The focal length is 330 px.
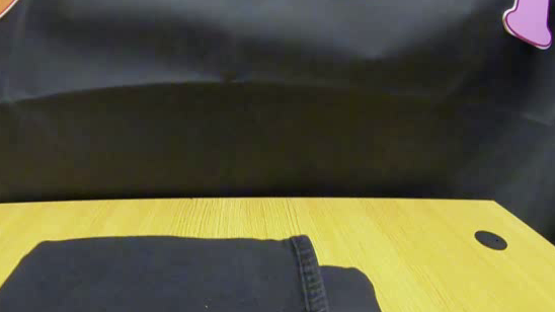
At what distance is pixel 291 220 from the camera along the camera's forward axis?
0.43 metres

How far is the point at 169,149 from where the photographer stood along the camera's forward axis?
0.43 m

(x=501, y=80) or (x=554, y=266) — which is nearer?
(x=554, y=266)

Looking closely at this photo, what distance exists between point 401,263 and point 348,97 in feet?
0.87

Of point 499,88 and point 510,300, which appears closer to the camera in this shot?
point 510,300

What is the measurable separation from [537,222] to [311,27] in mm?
750

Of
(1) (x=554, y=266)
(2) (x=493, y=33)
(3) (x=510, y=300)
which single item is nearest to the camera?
(3) (x=510, y=300)

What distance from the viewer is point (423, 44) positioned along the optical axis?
0.43 meters

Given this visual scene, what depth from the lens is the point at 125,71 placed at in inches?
15.37

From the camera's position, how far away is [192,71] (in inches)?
15.70

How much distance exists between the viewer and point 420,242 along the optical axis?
15.09 inches

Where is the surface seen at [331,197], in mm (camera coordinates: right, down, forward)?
(86, 73, 506)

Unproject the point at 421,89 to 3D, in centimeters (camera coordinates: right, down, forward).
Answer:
(21.5, -12.7, 46.1)

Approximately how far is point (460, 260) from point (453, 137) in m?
0.26

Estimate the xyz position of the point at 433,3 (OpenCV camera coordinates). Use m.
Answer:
(0.224, -0.289, 0.416)

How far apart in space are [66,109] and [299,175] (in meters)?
0.36

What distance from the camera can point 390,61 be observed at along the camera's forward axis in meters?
0.44

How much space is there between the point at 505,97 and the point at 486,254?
345mm

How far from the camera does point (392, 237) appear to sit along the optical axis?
0.39 meters

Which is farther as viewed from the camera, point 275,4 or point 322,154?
point 322,154

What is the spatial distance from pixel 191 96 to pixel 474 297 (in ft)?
1.44

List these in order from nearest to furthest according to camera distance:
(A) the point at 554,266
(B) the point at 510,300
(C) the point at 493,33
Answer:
(B) the point at 510,300, (A) the point at 554,266, (C) the point at 493,33

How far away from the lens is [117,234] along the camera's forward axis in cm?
37.2
